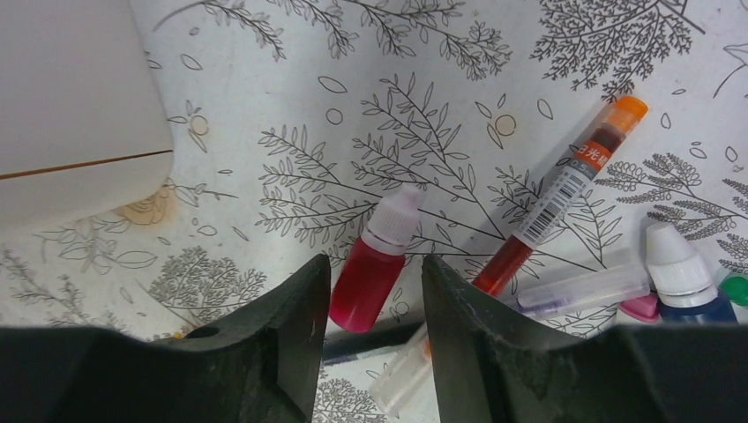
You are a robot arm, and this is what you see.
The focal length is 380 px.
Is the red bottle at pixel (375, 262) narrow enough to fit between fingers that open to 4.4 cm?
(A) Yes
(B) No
A
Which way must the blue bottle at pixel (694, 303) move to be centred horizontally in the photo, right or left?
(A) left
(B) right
A
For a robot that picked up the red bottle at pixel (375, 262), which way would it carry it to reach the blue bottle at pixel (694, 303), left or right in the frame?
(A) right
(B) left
A
